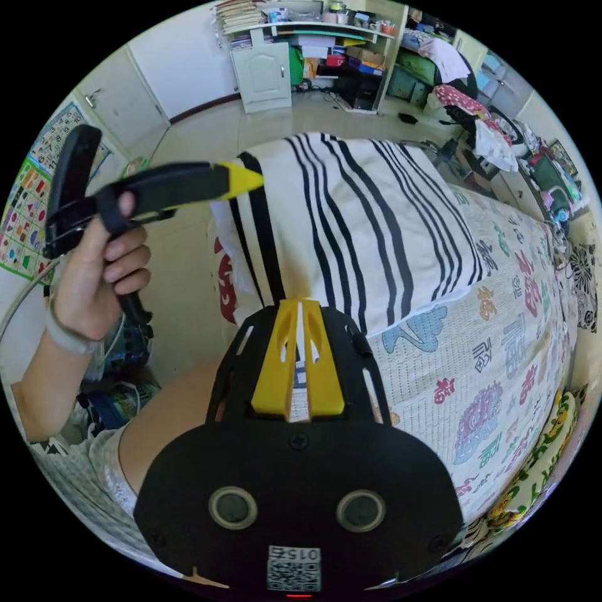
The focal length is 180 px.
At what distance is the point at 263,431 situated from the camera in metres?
0.047

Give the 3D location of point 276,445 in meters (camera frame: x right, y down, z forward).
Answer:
(-0.008, 0.042, 0.043)

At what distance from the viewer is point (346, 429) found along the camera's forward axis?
1.86 inches

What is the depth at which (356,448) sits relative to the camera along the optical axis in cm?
4.2

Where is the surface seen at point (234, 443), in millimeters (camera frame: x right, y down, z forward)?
(-21, 43, 43)

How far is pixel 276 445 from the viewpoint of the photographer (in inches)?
1.70

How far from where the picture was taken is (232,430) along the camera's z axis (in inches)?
1.82

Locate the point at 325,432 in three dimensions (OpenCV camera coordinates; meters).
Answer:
(0.007, 0.040, 0.047)

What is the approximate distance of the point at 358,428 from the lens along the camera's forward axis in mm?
47

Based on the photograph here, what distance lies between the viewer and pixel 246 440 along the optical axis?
4.4 centimetres

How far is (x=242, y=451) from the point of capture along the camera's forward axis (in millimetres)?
41

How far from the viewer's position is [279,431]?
47mm
